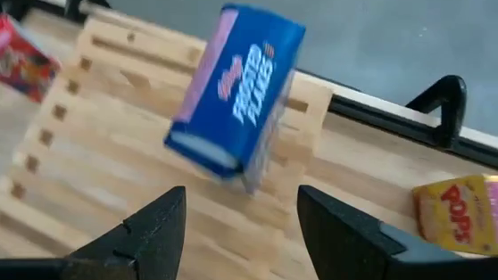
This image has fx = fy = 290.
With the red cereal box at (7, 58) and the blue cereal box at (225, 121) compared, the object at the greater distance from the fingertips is the red cereal box.
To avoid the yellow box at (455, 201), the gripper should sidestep left.
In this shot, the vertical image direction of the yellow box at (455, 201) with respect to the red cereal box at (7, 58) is down.
